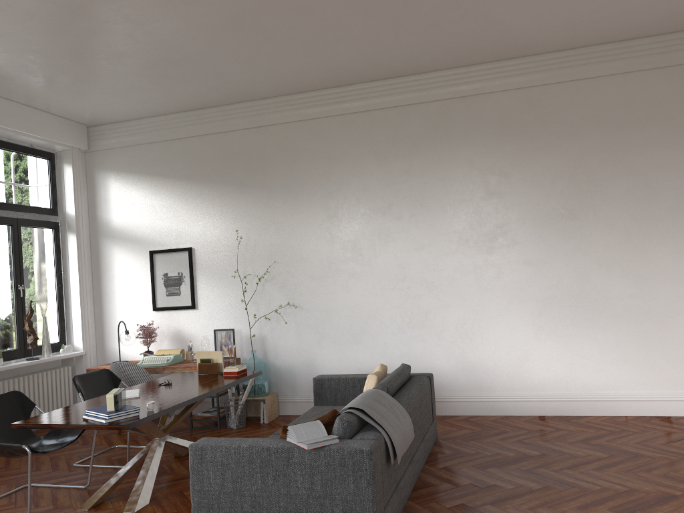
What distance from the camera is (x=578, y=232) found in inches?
254

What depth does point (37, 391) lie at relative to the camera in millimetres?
7352

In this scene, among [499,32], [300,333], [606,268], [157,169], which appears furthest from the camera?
[157,169]

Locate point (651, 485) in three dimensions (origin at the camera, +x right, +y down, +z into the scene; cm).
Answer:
(226, 158, 433)

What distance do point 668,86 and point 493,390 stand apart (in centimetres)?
374

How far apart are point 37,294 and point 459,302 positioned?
17.3ft

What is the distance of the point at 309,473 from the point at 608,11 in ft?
16.3

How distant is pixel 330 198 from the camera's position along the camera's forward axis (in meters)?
7.27

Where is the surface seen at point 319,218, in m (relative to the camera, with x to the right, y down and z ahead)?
(-0.28, -0.63, 7.31)

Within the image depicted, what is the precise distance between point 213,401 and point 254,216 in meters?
2.42

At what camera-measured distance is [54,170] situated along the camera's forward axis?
807cm

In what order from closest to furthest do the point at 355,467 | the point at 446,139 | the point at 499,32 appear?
the point at 355,467 < the point at 499,32 < the point at 446,139

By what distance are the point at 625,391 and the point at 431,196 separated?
2.98m

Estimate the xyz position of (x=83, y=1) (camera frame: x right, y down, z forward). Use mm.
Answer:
(-2061, -2137, 4727)

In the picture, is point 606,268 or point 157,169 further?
point 157,169

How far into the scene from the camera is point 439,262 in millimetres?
6895

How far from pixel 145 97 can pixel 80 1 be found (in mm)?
2477

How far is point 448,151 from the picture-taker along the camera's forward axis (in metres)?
6.86

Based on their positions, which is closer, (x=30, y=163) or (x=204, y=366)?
(x=204, y=366)

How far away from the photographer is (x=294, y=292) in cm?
741

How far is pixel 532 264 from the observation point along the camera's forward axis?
6602 millimetres

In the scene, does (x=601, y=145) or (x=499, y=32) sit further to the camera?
(x=601, y=145)

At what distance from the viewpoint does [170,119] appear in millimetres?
7882
